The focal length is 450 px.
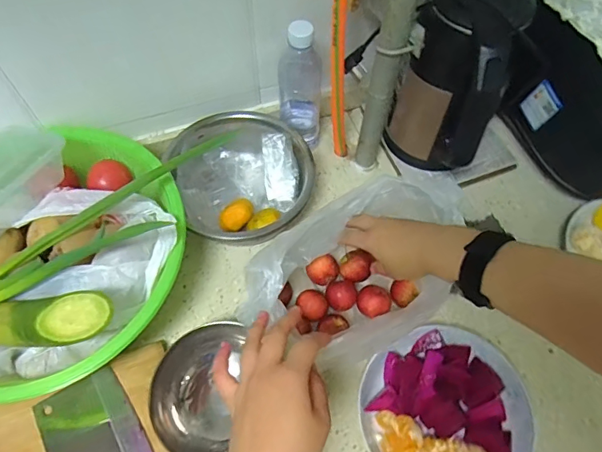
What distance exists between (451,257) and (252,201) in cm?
33.0

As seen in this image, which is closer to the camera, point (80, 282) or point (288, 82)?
point (80, 282)

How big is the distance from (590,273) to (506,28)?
0.289 meters

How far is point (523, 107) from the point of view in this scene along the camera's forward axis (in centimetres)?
63.2

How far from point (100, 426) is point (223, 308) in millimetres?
191

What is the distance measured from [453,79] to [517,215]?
242 millimetres

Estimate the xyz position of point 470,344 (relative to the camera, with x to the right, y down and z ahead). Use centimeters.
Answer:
(20.8, 14.5, 54.7)

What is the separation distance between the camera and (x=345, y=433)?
52.0 centimetres

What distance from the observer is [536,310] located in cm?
35.3

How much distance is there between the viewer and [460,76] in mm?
532

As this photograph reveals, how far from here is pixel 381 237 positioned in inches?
19.19

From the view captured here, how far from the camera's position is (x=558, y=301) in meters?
0.337

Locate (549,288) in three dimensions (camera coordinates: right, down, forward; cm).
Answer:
(19.1, 4.8, 34.3)

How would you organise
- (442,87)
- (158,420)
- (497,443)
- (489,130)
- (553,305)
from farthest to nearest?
(489,130)
(442,87)
(497,443)
(158,420)
(553,305)

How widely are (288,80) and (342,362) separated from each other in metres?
0.384

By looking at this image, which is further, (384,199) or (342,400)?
(384,199)

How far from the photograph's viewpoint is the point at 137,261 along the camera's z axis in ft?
1.605

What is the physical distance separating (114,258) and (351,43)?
0.428 m

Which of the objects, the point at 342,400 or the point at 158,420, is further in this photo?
the point at 342,400

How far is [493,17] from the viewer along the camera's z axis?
473mm

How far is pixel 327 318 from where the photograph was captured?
0.555 m

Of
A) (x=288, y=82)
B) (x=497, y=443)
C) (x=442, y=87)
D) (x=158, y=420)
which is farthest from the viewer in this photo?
(x=288, y=82)

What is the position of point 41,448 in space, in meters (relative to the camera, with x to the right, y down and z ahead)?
(-0.286, 0.245, 0.491)
